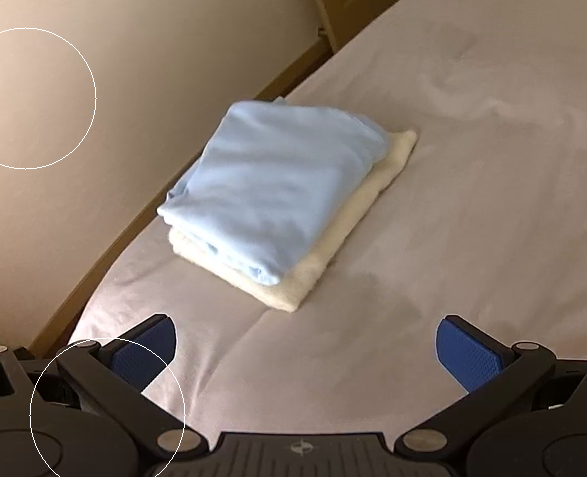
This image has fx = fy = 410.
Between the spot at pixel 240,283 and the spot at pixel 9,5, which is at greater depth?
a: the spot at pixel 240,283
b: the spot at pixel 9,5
b: the spot at pixel 9,5
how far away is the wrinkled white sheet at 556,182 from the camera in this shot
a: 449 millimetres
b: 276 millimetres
a: 449 millimetres
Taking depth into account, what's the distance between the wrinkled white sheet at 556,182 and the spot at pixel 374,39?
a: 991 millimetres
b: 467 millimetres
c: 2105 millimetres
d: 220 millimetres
b: 467 millimetres
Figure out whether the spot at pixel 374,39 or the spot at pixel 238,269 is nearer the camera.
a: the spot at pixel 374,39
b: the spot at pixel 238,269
b: the spot at pixel 238,269
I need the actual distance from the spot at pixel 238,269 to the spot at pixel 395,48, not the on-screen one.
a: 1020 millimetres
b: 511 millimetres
b: 511 millimetres
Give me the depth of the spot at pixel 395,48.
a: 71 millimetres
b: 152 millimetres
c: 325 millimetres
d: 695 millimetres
d: 695 millimetres
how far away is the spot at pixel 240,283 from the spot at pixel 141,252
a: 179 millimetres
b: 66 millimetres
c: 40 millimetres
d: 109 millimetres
a: 179 millimetres
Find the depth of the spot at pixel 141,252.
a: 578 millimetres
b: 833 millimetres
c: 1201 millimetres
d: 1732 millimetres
a: 578 millimetres
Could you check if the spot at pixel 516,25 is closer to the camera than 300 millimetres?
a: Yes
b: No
b: No
